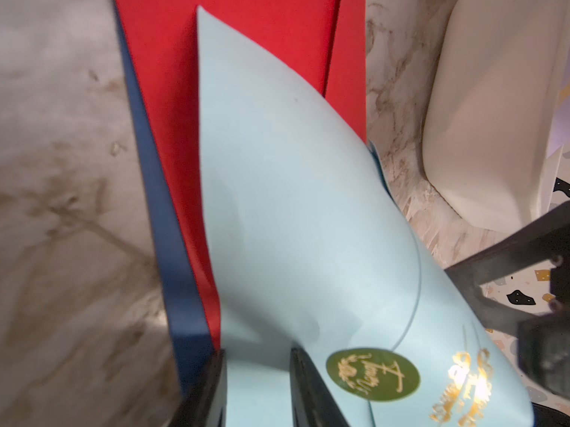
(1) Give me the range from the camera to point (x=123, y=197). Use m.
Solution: It's 0.063 m away.
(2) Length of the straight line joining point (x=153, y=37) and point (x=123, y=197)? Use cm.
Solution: About 3.9 cm.
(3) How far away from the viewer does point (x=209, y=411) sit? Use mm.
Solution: Looks like 66 mm.
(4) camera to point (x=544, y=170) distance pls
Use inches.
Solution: Estimated at 6.3 in.
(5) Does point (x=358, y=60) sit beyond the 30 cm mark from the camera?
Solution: no
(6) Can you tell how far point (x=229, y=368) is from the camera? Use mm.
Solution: 86 mm or so.
